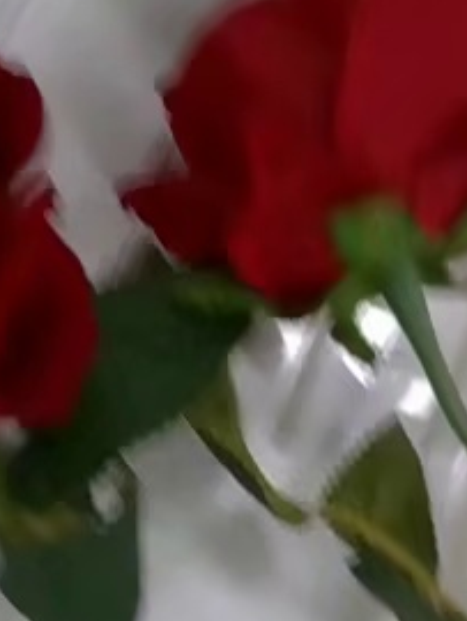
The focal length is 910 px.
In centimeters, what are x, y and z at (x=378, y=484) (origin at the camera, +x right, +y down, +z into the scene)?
(3.4, 4.1, 21.1)

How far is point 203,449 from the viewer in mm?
236

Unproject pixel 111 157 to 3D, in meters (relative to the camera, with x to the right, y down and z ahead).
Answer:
(-0.029, -0.036, 0.222)

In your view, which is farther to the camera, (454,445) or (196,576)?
(454,445)

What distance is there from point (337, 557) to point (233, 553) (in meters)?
0.03

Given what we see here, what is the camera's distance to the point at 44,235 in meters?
0.15

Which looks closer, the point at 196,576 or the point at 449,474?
the point at 196,576

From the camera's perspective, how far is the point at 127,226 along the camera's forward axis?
0.23 meters

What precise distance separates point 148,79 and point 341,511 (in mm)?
114

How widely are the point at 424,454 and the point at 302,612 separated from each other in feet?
0.20

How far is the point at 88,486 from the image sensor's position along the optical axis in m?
0.17

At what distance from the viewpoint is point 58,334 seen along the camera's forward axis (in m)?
0.15

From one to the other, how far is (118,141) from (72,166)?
13 mm

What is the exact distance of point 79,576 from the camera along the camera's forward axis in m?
0.18

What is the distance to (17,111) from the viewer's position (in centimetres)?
16.1

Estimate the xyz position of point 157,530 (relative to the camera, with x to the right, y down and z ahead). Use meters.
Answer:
(-0.020, 0.057, 0.228)

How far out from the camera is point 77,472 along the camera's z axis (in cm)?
16.9

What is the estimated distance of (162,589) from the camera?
0.23m

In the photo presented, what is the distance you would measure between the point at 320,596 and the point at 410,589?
0.139 feet
